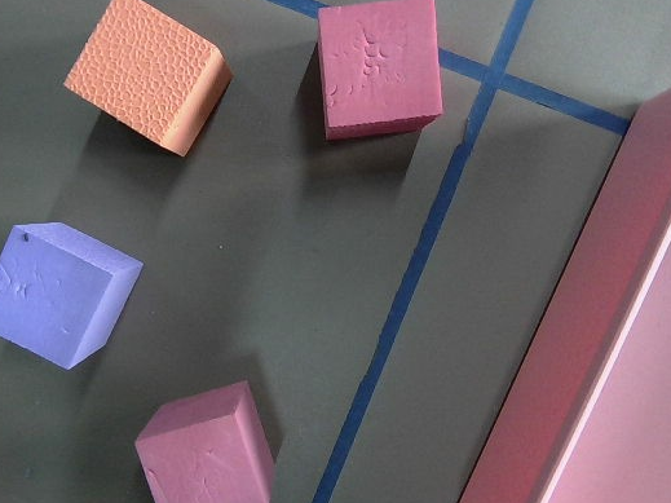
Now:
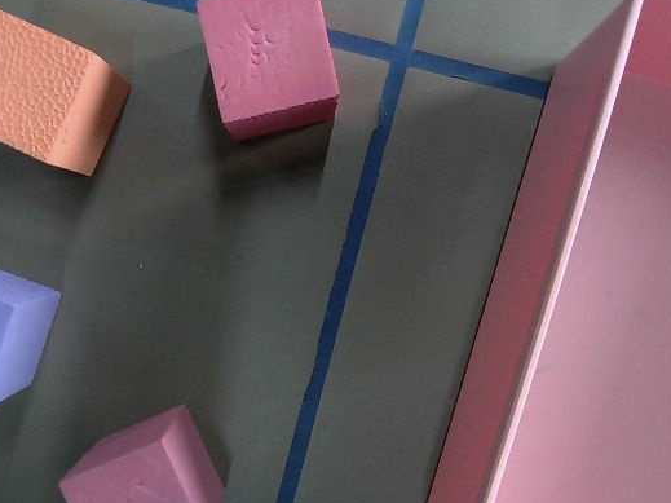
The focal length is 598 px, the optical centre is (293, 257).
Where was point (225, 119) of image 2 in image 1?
[331, 123]
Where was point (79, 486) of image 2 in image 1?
[153, 447]
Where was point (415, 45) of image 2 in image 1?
[508, 70]
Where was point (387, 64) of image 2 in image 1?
[478, 84]
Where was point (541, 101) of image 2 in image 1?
[619, 137]
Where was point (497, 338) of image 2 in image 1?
[554, 356]
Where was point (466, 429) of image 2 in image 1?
[512, 436]
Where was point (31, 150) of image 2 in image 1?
[146, 131]
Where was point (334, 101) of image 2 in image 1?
[433, 118]
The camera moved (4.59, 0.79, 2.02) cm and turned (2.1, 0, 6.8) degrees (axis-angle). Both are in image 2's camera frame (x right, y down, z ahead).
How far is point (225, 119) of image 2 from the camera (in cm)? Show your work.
Match in image 1: (331, 123)
Lens distortion: small
Without the rotation = (331, 123) rotated by (-2.1, 0, -6.8) degrees = (316, 142)
Shift in x = 316 - 225 = 91 px
Pixels from centre = 316 - 293 = 23 px
Depth = (focal length * move right - pixels from centre * move ahead) / shift = (598 * 4.59 - 23 * 2.02) / 91 = (2744.82 - 46.46) / 91 = 2698.36 / 91 = 29.7 cm
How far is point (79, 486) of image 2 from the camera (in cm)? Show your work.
Match in image 1: (153, 447)
Lens distortion: small
Without the rotation = (153, 447) rotated by (-2.1, 0, -6.8) degrees = (176, 487)
Shift in x = 176 - 79 = 97 px
Pixels from centre = 176 - 293 = -117 px
Depth = (focal length * move right - pixels from centre * move ahead) / shift = (598 * 4.59 - (-117) * 2.02) / 97 = (2744.82 - (-236.34)) / 97 = 2981.16 / 97 = 30.7 cm
